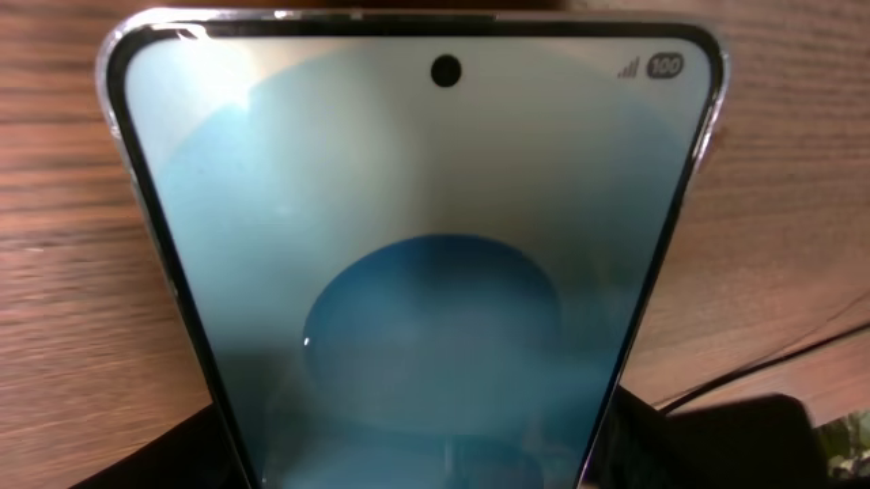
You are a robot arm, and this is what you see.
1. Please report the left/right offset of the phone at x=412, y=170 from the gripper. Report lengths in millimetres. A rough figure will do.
2 left
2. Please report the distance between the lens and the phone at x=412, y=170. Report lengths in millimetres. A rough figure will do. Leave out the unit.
56
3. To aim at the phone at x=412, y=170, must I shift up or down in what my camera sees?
up
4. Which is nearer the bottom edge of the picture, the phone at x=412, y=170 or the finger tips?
the finger tips
